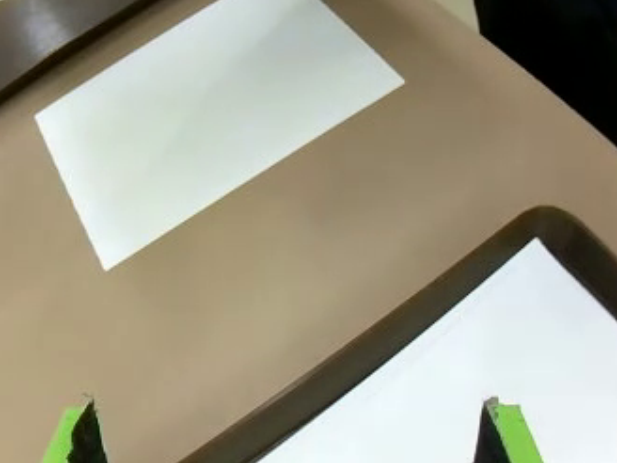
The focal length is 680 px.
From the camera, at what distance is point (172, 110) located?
601 mm

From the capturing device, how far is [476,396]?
427mm

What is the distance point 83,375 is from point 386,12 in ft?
1.363

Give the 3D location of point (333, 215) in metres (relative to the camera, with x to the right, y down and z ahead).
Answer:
(0.019, -0.012, 0.519)

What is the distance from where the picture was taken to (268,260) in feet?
1.683

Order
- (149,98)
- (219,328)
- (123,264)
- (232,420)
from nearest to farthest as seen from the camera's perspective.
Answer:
1. (232,420)
2. (219,328)
3. (123,264)
4. (149,98)

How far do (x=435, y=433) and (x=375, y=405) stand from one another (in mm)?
44

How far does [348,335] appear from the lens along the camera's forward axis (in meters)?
0.472

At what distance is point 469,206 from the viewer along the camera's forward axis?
19.73 inches

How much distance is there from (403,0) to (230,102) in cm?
19.1

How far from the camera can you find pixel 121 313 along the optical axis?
0.516 metres

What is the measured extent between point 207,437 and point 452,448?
0.549 ft

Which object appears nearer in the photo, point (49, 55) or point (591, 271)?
point (591, 271)

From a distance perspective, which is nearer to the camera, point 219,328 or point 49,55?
point 219,328

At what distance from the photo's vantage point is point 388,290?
48.3 centimetres

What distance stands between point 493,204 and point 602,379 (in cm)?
15.5

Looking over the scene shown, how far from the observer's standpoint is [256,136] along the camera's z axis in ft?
1.869

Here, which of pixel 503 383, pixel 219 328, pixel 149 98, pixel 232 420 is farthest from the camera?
pixel 149 98

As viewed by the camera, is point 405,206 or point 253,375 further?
point 405,206

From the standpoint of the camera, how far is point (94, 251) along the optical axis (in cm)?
54.8

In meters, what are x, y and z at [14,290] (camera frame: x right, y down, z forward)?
(-0.253, 0.052, 0.546)

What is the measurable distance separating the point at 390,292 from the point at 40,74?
1.431 ft

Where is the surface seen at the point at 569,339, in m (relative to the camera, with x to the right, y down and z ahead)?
(0.175, 0.073, 0.431)
